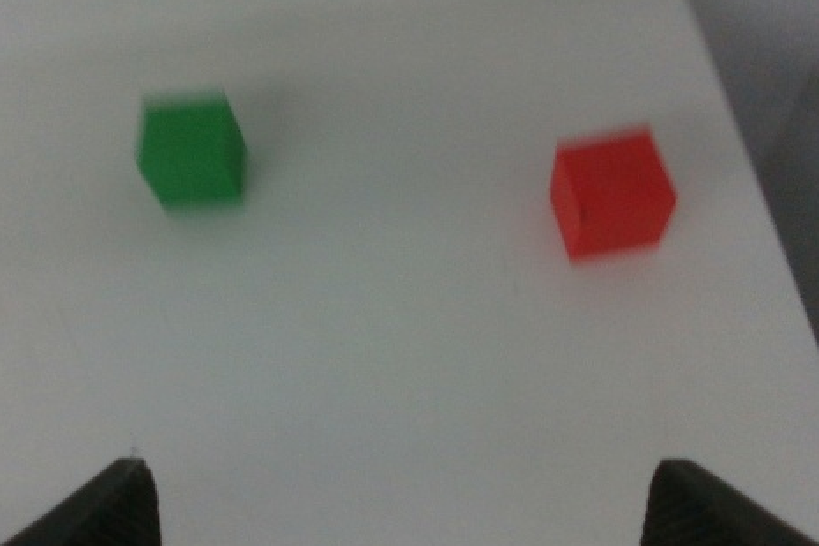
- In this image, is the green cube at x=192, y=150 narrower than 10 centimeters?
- yes
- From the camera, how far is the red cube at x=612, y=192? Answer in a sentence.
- The red cube at x=612, y=192 sits about 42.8 centimeters away.
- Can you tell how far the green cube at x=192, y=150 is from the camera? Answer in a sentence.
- That's 48.4 centimeters.
